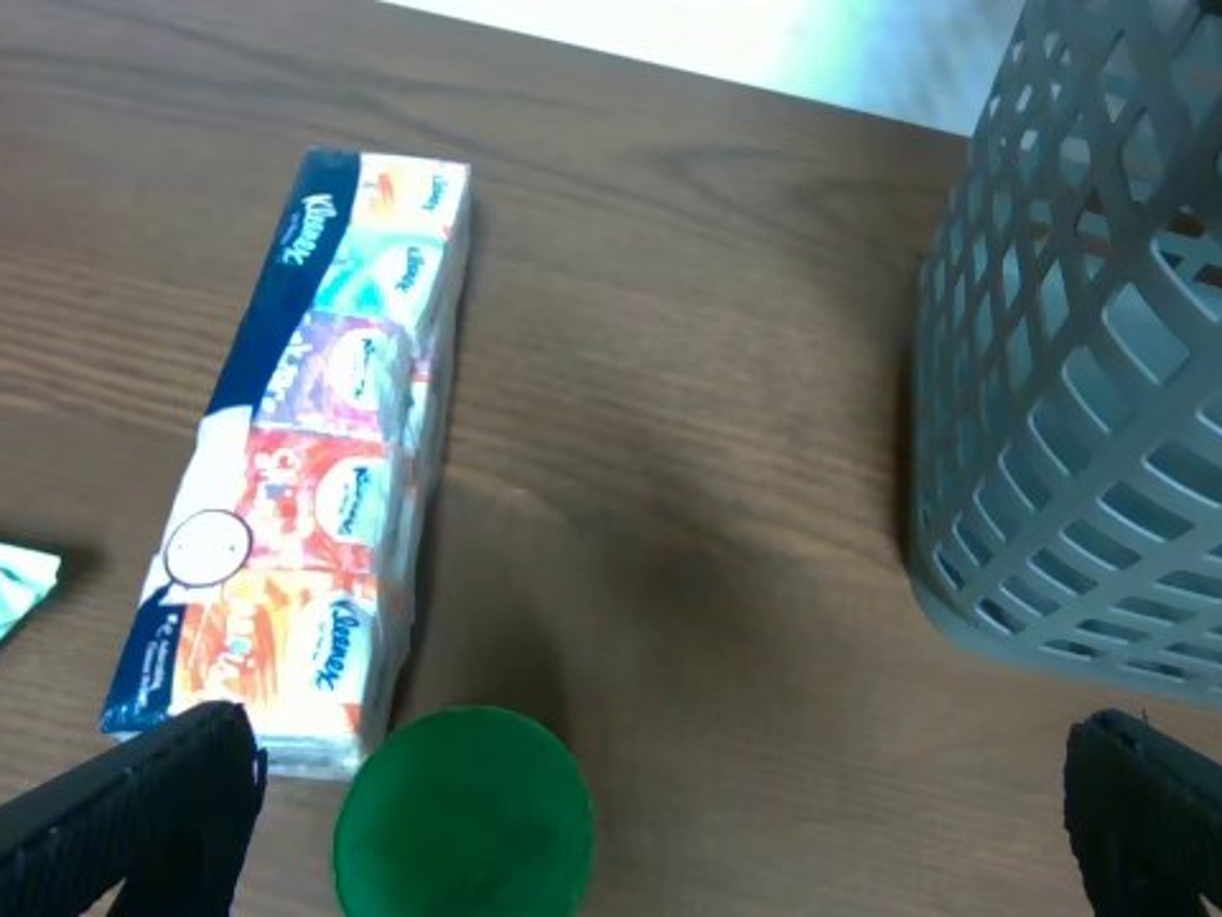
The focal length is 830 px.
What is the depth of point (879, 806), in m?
0.31
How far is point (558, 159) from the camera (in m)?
0.48
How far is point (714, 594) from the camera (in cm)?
34.7
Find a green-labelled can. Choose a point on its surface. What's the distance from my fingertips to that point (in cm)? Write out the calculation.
Where the fingertips would meet: at (656, 752), depth ≈ 9.5 cm
Green-labelled can: at (464, 824), depth ≈ 21.0 cm
Ahead = object depth − fingertip depth = 21.0 − 9.5 = 11.5 cm
Right of the fingertips ≈ -5.0 cm
Down from the fingertips ≈ 5.9 cm
Straight-line distance = √(ahead² + right² + down²) = √(11.5² + (-5.0)² + 5.9²) = 13.9 cm
